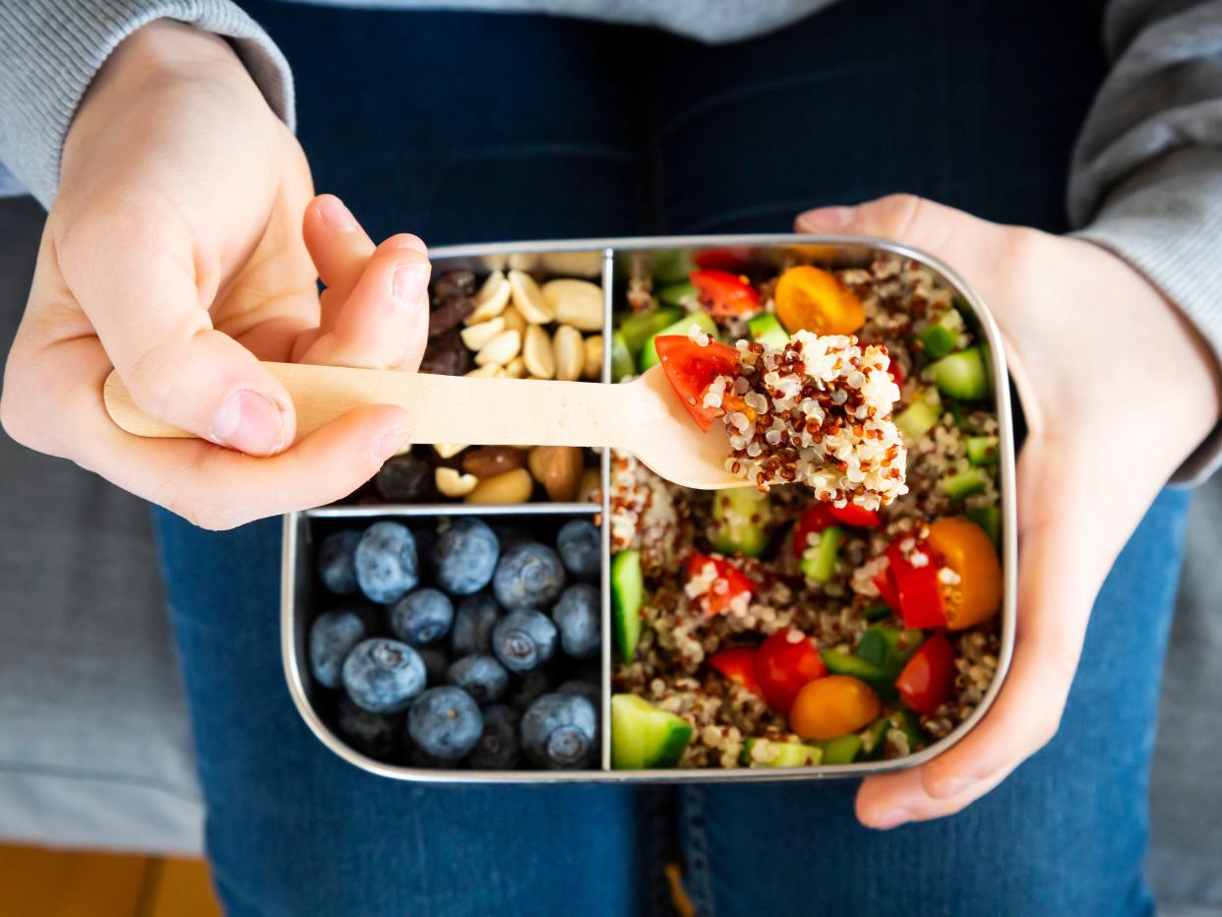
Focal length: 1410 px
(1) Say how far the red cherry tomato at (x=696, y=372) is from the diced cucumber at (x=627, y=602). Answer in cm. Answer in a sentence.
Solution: They're about 8.1 cm apart.
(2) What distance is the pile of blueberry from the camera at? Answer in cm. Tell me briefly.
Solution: 38.6 cm.
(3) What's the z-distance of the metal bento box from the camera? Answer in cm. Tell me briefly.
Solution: 38.1 cm, roughly.
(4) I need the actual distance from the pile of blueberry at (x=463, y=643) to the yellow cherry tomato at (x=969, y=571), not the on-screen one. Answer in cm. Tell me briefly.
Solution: About 13.6 cm, straight-line.
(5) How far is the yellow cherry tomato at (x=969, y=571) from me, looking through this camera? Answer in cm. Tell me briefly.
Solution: 35.5 cm from the camera.
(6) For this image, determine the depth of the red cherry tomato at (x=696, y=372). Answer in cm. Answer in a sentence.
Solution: The red cherry tomato at (x=696, y=372) sits about 31.6 cm away.
